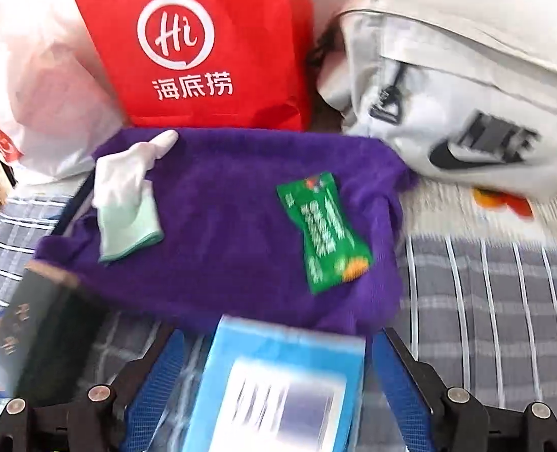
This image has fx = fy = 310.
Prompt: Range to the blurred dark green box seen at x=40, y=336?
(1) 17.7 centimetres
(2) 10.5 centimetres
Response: 1

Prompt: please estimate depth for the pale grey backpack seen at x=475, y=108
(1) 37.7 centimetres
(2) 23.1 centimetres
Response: 2

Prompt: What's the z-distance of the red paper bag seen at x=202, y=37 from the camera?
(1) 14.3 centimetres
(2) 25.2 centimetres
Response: 2

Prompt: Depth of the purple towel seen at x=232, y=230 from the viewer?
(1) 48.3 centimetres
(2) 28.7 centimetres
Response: 2

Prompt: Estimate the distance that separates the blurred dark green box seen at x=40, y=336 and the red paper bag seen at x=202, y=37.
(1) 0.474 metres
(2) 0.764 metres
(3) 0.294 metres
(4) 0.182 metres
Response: 3

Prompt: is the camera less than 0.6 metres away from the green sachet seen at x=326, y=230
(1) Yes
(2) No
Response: 1

